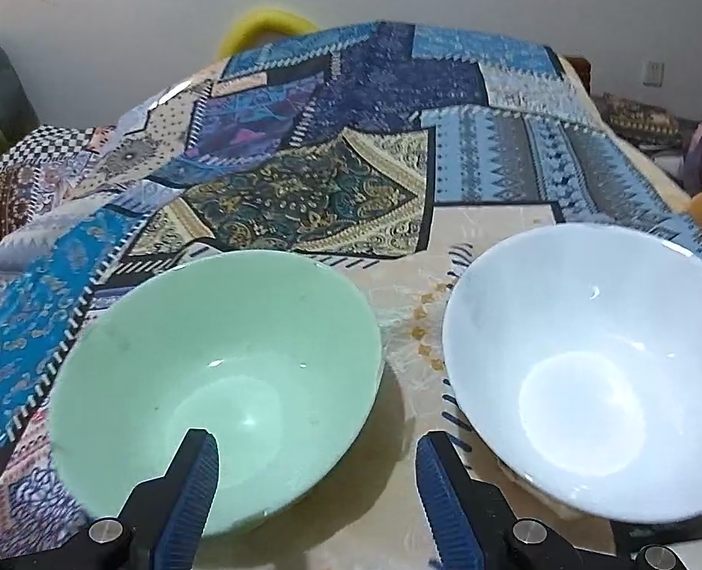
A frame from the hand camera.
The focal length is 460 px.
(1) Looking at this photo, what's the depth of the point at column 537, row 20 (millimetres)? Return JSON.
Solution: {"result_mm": 1182}
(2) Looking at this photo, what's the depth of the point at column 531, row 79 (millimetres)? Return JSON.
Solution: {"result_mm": 482}
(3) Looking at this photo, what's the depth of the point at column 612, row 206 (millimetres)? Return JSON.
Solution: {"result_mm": 293}
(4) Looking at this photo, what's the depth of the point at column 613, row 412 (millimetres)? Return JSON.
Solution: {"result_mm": 176}
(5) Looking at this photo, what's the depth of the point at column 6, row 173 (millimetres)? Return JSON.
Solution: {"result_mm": 721}
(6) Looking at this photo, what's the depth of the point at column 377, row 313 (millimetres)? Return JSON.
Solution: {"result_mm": 232}
